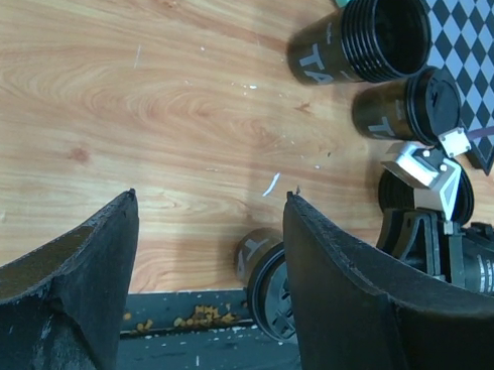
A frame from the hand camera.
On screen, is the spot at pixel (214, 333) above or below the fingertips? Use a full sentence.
In the image, the spot at pixel (214, 333) is below the fingertips.
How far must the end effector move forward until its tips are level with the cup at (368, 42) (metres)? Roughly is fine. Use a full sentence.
The fingertips would come level with the cup at (368, 42) after a forward move of 0.24 metres.
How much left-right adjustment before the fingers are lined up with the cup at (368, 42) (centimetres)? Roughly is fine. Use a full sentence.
Centering the tool tip on the cup at (368, 42) calls for a sideways translation of 14 centimetres right.
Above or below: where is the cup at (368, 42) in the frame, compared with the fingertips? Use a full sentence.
In the frame, the cup at (368, 42) is above the fingertips.
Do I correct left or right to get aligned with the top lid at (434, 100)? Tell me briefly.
The top lid at (434, 100) lies to the gripper's right.
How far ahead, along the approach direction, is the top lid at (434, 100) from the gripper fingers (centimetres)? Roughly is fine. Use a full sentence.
Ignoring sideways offset, the top lid at (434, 100) is ahead of the fingertips along the gripper's axis by 26 centimetres.
